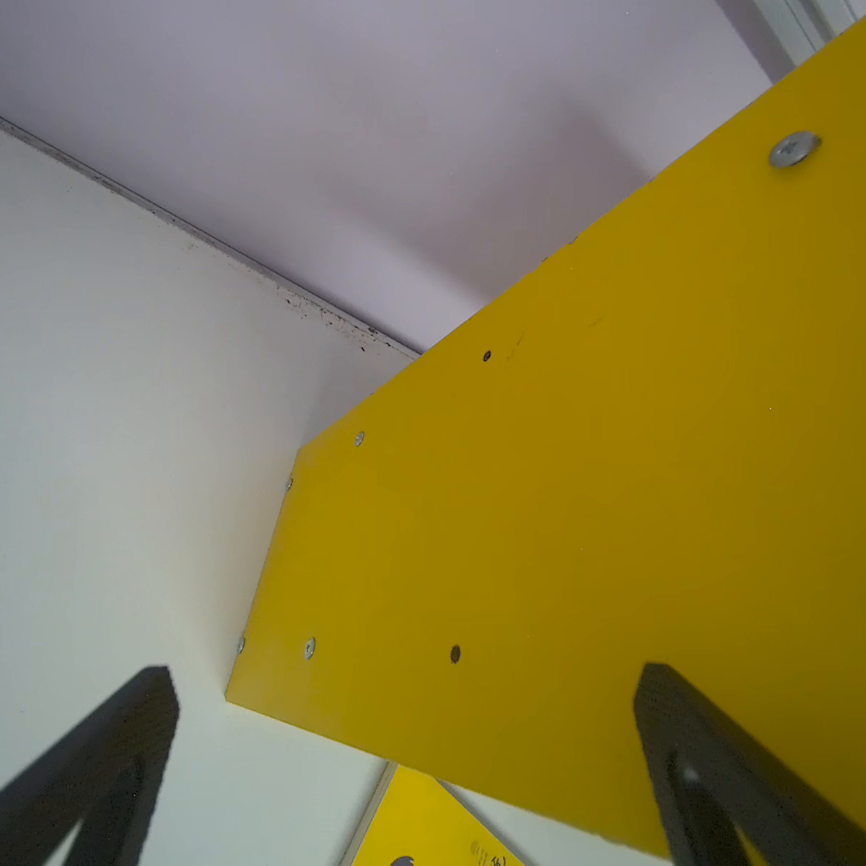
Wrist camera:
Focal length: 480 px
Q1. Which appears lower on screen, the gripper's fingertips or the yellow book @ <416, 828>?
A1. the yellow book @ <416, 828>

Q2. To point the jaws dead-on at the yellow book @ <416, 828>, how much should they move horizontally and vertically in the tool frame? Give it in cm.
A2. right by 1.2 cm; down by 38.3 cm

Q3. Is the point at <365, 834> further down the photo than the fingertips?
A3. yes

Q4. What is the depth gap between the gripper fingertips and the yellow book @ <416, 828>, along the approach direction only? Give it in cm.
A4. 15.3 cm

